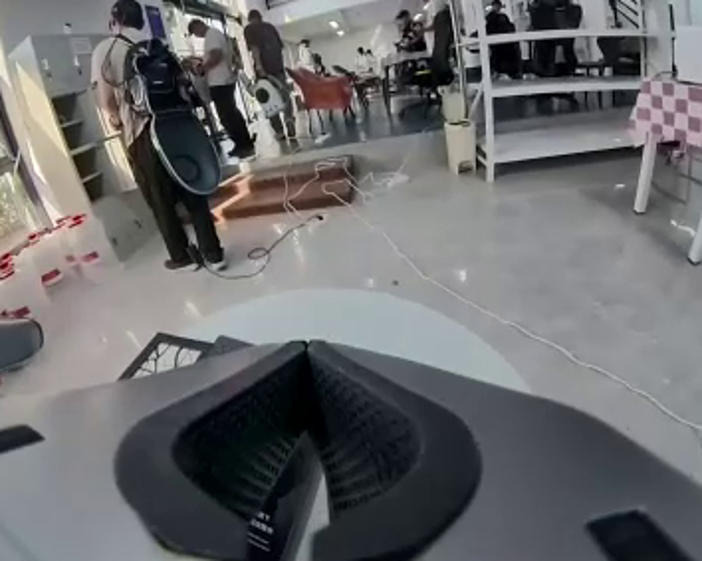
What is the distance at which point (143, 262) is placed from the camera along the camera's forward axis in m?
1.875

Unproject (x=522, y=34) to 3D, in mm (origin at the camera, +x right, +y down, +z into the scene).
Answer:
(1153, -1445, 1360)

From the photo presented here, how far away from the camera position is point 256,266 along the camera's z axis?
5.458ft

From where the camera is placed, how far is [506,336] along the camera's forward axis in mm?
1075

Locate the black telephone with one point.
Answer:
(260, 536)

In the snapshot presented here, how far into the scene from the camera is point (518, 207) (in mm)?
1690

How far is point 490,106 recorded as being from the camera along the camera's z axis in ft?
5.497

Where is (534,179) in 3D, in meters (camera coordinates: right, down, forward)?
(1.325, -0.649, 1.905)

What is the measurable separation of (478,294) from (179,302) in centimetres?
148.0

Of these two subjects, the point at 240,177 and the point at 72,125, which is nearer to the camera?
the point at 72,125

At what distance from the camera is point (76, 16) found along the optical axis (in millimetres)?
1295

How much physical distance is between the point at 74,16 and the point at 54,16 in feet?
0.755

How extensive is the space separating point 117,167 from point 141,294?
3.307 feet

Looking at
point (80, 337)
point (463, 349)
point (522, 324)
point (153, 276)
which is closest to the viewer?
point (463, 349)

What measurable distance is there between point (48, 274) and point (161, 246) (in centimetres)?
84.8

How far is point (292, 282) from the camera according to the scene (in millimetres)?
1509

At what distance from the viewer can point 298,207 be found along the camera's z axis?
6.981ft

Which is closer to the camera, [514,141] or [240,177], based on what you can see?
[514,141]
